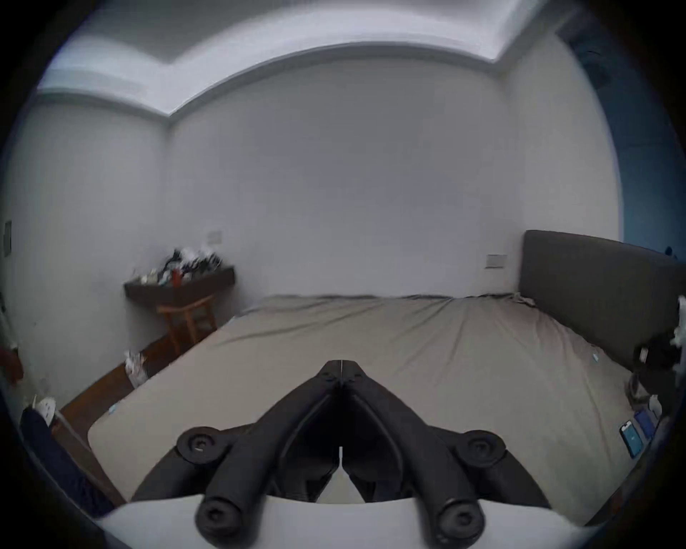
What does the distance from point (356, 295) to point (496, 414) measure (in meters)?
1.130

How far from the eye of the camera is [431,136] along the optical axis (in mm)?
1082

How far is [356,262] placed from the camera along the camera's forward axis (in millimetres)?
1366

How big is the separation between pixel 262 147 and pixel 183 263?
1047mm

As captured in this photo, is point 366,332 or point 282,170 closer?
point 366,332

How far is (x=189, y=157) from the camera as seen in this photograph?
1.334 m

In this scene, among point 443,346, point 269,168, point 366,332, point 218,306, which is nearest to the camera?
point 443,346

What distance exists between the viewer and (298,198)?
4.325 ft

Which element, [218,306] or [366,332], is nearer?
[366,332]

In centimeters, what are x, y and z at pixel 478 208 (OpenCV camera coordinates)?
(92.5, -45.6, 115.1)

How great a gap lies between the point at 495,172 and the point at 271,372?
1.776m

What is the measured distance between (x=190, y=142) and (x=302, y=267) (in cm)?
169.2

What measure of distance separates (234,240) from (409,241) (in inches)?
51.86

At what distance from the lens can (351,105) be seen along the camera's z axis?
109.8 centimetres

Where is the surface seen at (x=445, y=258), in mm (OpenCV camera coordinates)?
(696, -116, 1270)

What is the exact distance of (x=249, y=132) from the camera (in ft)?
4.032

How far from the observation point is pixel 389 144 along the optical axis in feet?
3.749

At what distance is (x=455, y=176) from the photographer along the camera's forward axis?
1126 millimetres

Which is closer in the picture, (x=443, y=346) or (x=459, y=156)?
(x=443, y=346)

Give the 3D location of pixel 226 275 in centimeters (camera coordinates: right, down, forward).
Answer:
(-92.1, 0.3, 143.5)

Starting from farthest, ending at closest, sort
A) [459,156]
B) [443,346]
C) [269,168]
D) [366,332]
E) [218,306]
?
[218,306] → [269,168] → [459,156] → [366,332] → [443,346]

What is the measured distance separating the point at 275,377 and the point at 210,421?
0.907 feet

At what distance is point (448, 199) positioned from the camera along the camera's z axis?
1.174 metres
